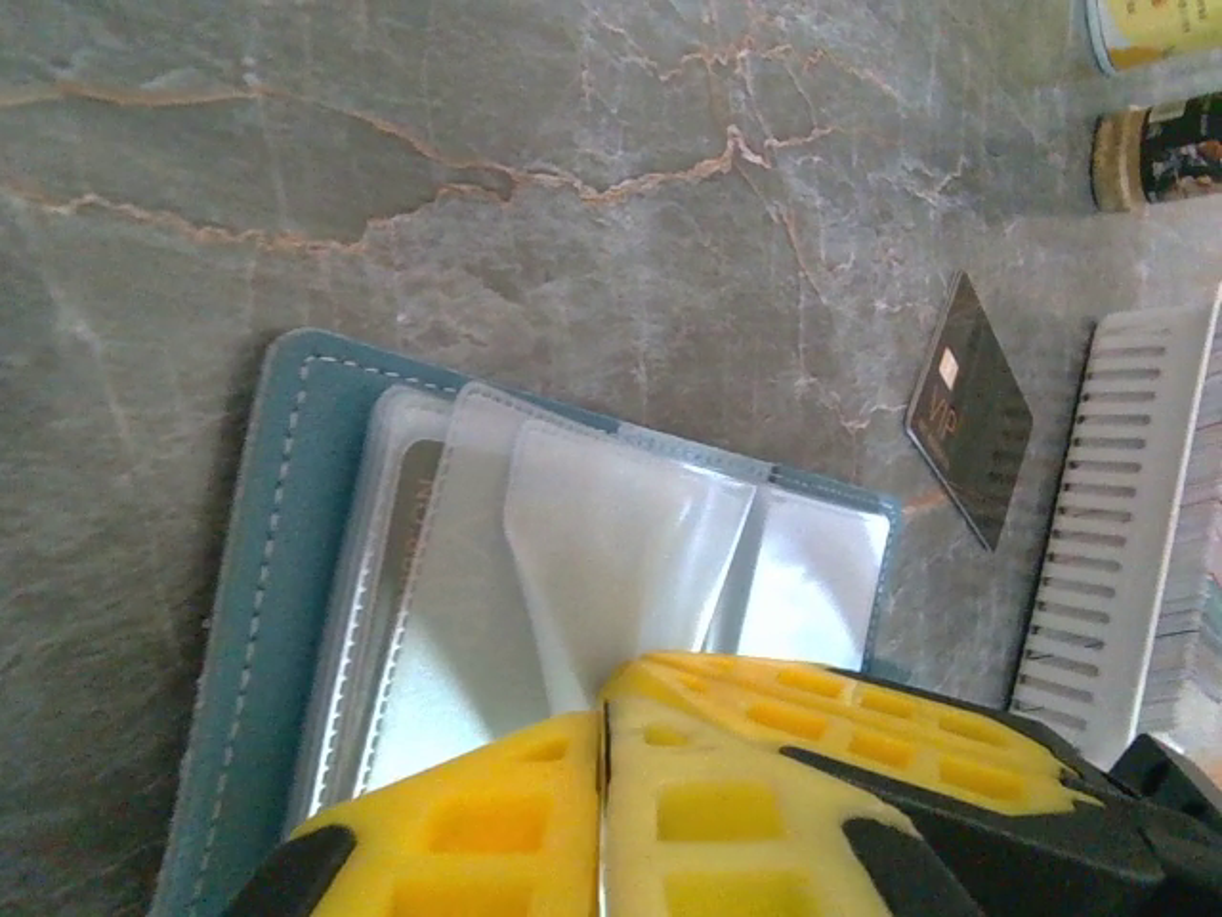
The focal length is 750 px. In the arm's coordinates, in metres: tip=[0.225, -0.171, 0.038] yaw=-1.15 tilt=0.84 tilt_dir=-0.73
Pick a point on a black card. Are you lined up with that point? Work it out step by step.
Black card: pixel (969, 415)
Spot straight below the gripper: (512, 690)
Offset right in the image ≈ 0.181 m
Offset up in the image ≈ 0.027 m
Image right, in the arm's axes = (cos(yaw), sin(yaw)) = (cos(-1.15), sin(-1.15)) = (0.408, -0.913)
Image up, in the arm's axes = (-sin(yaw), cos(yaw)) = (0.913, 0.408)
Move = offset right × image right + offset up × image up = 0.181 × (0.408, -0.913) + 0.027 × (0.913, 0.408) = (0.098, -0.154) m
Goal = tip + move = (0.225, -0.171) + (0.098, -0.154) = (0.323, -0.325) m
Distance to move = √(0.098² + (-0.154)²) = 0.183 m
Lined up (within 0.02 m)? 0.183 ≥ 0.02, so no
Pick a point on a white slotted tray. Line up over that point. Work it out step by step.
White slotted tray: pixel (1083, 663)
Spot straight below the gripper: (512, 690)
Offset right in the image ≈ 0.238 m
Offset up in the image ≈ -0.065 m, ignoring height (the point only appears above the landing spot because of the viewpoint)
Image right, in the arm's axes = (cos(yaw), sin(yaw)) = (cos(-1.15), sin(-1.15)) = (0.408, -0.913)
Image up, in the arm's axes = (-sin(yaw), cos(yaw)) = (0.913, 0.408)
Move = offset right × image right + offset up × image up = 0.238 × (0.408, -0.913) + (-0.065) × (0.913, 0.408) = (0.038, -0.244) m
Goal = tip + move = (0.225, -0.171) + (0.038, -0.244) = (0.263, -0.415) m
Distance to move = √(0.038² + (-0.244)²) = 0.247 m
Lined up already (within 0.02 m)? 0.247 ≥ 0.02, so no
